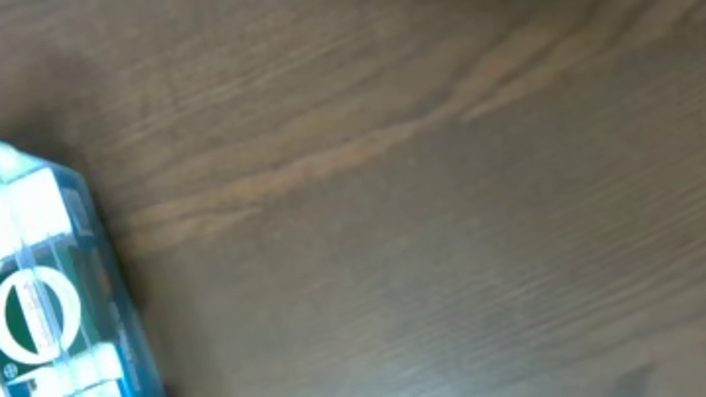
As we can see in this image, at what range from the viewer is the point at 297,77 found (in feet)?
1.421

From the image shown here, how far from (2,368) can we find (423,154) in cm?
28.3

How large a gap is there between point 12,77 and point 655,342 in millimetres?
470

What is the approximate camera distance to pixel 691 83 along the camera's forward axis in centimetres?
37.5

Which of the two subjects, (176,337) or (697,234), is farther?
(176,337)

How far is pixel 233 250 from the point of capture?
428 millimetres

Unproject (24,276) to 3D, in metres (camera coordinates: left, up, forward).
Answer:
(0.191, -0.046, 0.390)

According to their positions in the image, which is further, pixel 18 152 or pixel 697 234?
pixel 18 152

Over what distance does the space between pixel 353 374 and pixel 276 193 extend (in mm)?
127

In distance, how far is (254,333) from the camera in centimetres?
41.8

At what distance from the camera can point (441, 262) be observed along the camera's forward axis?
39.6 centimetres

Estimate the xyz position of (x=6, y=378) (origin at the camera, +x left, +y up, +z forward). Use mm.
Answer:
(203, -107, 388)

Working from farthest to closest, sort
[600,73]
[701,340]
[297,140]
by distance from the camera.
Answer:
[297,140]
[600,73]
[701,340]

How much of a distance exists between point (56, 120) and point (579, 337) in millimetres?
382

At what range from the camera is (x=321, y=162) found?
0.422 meters

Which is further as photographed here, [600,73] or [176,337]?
[176,337]

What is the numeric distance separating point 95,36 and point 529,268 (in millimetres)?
338

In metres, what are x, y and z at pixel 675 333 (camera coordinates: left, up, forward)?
(-0.192, -0.080, 0.358)

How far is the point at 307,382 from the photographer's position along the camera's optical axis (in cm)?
40.5

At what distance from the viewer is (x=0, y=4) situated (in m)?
0.492

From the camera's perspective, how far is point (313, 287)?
0.413m

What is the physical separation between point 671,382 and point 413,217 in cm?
18.4

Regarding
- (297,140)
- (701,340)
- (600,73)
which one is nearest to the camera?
(701,340)
